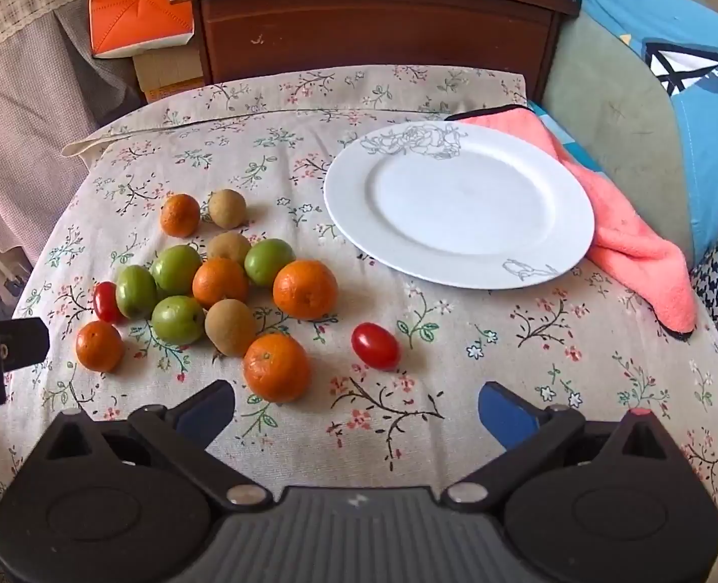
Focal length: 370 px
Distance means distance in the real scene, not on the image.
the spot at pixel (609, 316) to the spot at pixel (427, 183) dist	7 in
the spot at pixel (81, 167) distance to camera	18 in
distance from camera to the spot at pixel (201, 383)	7 in
